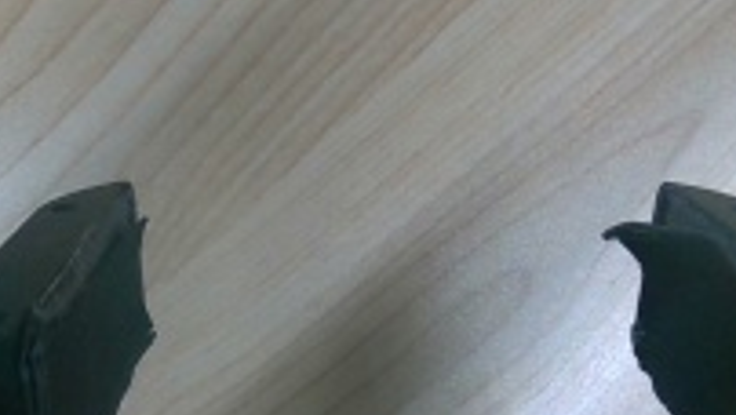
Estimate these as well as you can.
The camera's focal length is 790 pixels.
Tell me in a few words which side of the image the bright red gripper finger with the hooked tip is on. Right side, but it's black, not red.
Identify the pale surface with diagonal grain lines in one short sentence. It is a light wood-grain surface, likely a tabletop.
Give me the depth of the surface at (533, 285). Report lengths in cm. Its depth is about 15.9 cm.
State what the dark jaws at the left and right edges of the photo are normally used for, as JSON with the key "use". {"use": "gripping and holding objects"}
